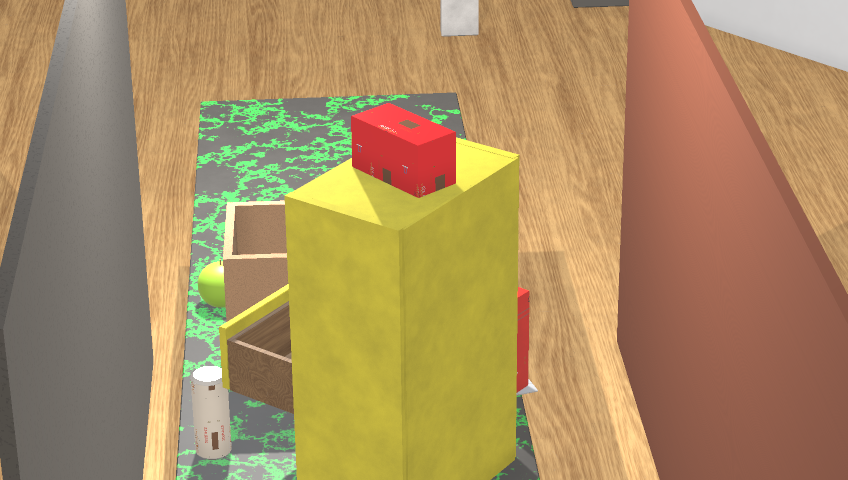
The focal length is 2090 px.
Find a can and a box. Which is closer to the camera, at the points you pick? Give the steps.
Can: pixel (210, 413), depth: about 304.3 cm
Box: pixel (403, 150), depth: about 273.6 cm
Compare the depths: 273.6 < 304.3
Answer: box
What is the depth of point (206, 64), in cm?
612.2
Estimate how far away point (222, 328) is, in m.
2.959
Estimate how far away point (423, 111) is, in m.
4.239
